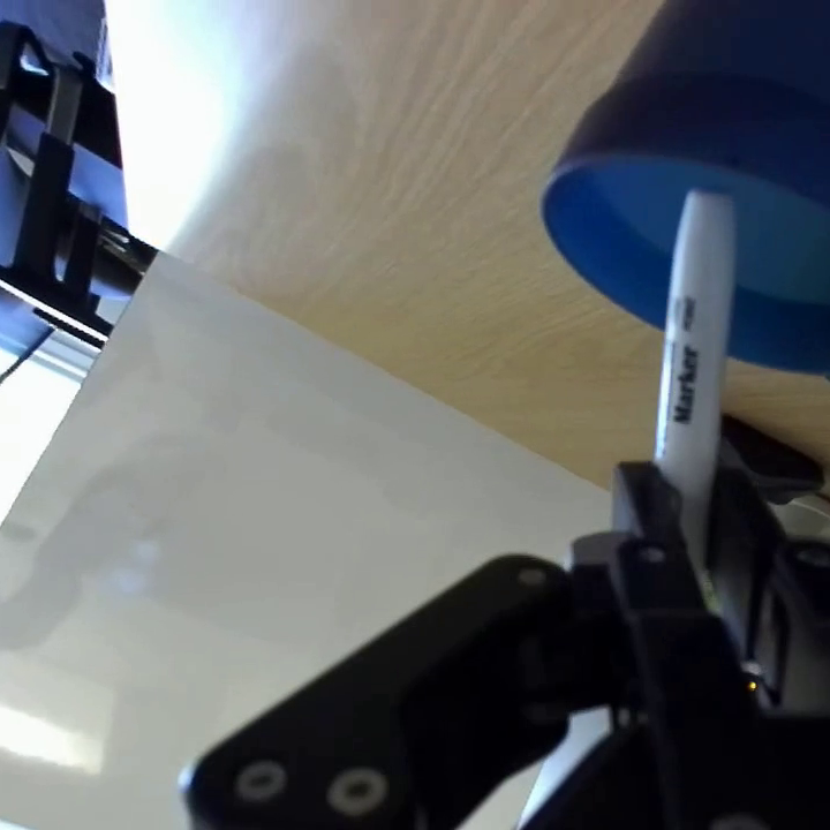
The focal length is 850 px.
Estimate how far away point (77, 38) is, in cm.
216.5
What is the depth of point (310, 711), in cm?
9.3
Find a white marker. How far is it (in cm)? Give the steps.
Position in the image: (696, 336)
Edge pixels: (681, 507), (709, 192)
Size in the image = √((709 − 681)² + (507 − 192)²) = 316 px
Physical size ≈ 5.7 cm
Distance from the camera = focal length × physical size / size in the image = 850 × 5.7 / 316 = 15.3 cm
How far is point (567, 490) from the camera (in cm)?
106.6
